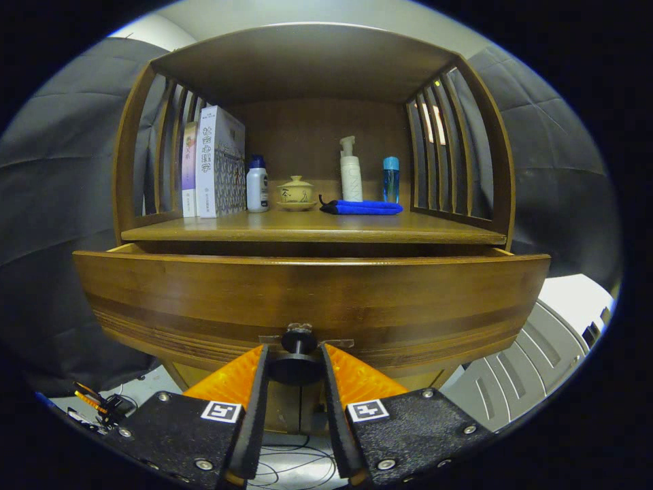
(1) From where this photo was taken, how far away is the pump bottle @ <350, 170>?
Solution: 17.9 inches
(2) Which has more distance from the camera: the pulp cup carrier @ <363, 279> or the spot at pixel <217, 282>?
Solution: I don't see the pulp cup carrier anywhere in the frame.
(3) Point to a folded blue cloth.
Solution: <363, 207>
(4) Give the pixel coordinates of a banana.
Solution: I can't answer that: there isn't a banana in the photo.
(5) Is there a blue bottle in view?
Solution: Yes
